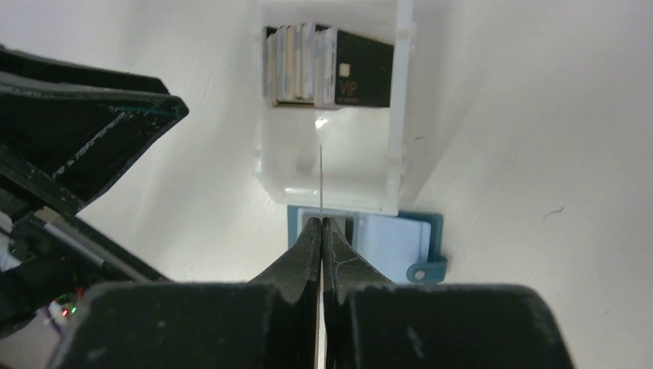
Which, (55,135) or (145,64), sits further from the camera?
(145,64)

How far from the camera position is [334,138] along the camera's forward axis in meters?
0.331

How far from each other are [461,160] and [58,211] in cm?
29.8

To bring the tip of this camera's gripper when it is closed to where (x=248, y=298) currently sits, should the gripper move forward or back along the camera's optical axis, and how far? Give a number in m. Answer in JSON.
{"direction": "back", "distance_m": 0.116}

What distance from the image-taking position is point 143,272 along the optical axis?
435 millimetres

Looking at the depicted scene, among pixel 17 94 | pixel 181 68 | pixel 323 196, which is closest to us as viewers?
pixel 17 94

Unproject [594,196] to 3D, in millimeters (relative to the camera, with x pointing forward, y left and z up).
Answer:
(284, -233, -9)

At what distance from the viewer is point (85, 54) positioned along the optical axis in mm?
385

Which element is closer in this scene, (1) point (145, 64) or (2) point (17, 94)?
(2) point (17, 94)

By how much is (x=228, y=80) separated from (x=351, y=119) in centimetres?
13.7

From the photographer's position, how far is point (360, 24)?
300 mm

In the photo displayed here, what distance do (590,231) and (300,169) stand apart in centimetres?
27.1

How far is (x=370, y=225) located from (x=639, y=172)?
8.95 inches

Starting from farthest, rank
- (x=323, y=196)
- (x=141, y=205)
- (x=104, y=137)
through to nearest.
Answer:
(x=141, y=205), (x=323, y=196), (x=104, y=137)

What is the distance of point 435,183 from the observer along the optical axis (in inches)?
12.44

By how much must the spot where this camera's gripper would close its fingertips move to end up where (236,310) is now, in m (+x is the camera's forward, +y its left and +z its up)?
(-0.117, 0.007, 0.004)

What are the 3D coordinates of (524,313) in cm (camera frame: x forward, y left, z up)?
(3.2, -1.9, -1.2)

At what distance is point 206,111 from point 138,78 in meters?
0.151

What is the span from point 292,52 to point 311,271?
20.2 centimetres

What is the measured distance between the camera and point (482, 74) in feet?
0.938

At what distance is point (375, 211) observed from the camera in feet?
0.990

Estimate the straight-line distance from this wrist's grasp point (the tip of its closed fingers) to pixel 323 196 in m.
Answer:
0.155

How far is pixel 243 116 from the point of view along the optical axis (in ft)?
1.154

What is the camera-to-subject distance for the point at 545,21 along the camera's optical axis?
0.873 ft

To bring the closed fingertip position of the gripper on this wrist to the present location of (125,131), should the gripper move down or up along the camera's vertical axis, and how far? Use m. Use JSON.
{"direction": "up", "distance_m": 0.047}

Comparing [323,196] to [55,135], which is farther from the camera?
[323,196]

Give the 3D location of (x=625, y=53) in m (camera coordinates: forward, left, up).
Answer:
(0.257, -0.234, 0.103)
